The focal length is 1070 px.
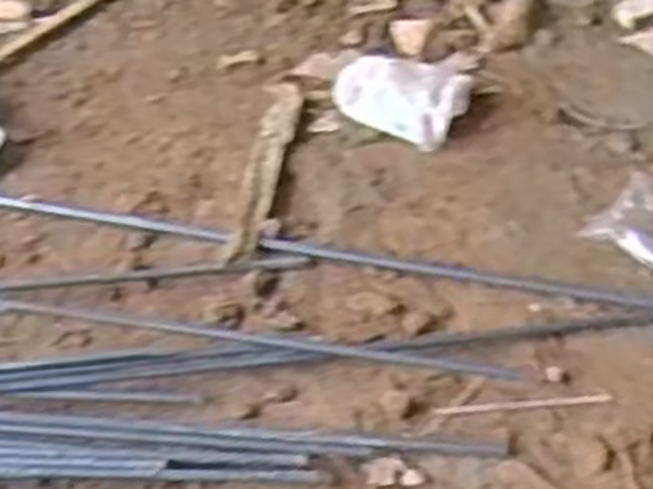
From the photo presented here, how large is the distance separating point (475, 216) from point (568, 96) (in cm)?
14.4

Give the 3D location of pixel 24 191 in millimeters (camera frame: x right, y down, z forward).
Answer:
(-233, -41, 817)

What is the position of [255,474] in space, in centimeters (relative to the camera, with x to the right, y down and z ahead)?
(-4.2, 13.6, 63.1)

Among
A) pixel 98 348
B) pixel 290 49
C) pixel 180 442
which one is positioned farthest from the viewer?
pixel 290 49

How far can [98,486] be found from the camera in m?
0.639

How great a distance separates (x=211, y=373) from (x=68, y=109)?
0.986ft

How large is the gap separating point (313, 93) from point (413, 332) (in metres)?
0.239

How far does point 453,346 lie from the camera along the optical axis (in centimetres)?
70.0

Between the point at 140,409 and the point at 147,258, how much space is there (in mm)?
131

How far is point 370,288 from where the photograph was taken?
0.732 m

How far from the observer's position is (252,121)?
850 mm

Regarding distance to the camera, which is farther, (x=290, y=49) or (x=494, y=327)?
(x=290, y=49)

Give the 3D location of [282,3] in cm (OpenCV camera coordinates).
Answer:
(-3.9, -20.9, 94.0)

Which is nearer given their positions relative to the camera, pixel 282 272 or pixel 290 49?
pixel 282 272

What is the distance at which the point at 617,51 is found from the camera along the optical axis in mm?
866

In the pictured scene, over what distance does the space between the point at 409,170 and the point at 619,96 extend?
0.175 m

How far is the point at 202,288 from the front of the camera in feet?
2.414

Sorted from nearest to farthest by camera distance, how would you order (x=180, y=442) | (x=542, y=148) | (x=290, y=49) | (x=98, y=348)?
1. (x=180, y=442)
2. (x=98, y=348)
3. (x=542, y=148)
4. (x=290, y=49)

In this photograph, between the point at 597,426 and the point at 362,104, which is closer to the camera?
the point at 597,426

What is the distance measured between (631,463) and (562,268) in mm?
151

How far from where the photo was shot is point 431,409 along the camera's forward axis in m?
0.663

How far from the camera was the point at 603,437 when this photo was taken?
2.121 feet

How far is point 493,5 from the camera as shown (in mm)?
909
